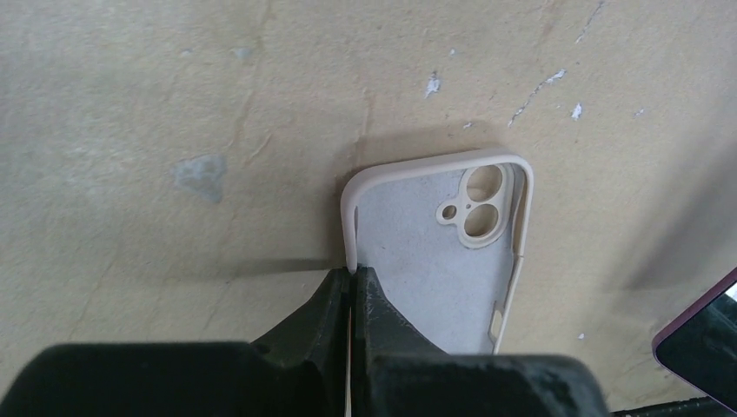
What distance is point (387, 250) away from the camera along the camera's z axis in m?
0.152

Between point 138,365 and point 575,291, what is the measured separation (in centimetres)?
23.9

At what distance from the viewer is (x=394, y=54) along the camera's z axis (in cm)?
12.3

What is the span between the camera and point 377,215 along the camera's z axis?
5.66 inches

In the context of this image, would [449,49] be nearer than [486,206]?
Yes

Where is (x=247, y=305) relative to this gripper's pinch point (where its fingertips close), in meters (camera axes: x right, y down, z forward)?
(-0.044, 0.013, 0.003)

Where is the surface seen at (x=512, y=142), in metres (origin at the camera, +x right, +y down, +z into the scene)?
(0.057, -0.029, 0.154)

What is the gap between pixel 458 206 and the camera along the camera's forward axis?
5.96 inches

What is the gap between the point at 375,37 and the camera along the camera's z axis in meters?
0.119

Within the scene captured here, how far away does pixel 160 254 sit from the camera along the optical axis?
0.130 m

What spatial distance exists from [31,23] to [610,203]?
0.235 m

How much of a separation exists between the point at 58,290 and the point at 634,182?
0.831 feet

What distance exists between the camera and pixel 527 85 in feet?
0.473

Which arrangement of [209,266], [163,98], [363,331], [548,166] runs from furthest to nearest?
1. [548,166]
2. [209,266]
3. [163,98]
4. [363,331]

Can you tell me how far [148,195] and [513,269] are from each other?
0.153 meters

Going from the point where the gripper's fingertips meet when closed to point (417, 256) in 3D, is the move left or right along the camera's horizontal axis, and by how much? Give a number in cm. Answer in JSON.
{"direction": "right", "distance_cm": 2.6}

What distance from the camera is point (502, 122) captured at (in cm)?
14.8

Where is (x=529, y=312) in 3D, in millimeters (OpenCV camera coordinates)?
(91, 58, 217)

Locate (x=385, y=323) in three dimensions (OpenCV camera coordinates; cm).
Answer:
(0.3, 2.6, 8.8)

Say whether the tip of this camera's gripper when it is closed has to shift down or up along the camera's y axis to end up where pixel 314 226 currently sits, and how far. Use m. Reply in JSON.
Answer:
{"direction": "up", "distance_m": 0.019}

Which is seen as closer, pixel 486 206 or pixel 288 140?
pixel 288 140

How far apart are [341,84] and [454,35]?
4.2 centimetres

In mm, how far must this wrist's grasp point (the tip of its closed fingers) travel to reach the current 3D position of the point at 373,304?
48

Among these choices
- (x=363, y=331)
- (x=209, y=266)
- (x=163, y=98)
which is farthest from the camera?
(x=209, y=266)

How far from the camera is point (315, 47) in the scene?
114 mm

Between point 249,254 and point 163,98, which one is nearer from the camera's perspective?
point 163,98

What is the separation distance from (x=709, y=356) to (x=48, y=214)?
29.2cm
